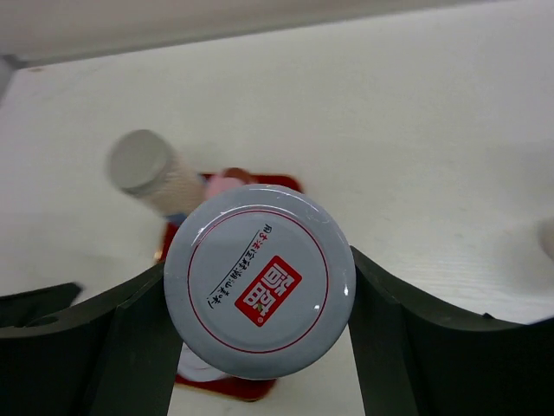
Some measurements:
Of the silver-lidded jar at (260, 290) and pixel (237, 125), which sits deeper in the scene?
Farther: pixel (237, 125)

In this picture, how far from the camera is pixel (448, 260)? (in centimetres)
Pixel (448, 260) sits about 33.9 centimeters away.

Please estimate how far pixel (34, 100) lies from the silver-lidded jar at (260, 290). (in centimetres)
It's about 71.6 centimeters.

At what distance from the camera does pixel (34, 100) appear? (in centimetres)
Its depth is about 61.7 centimeters.

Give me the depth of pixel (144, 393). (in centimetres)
Somewhere near 9.4 centimeters.

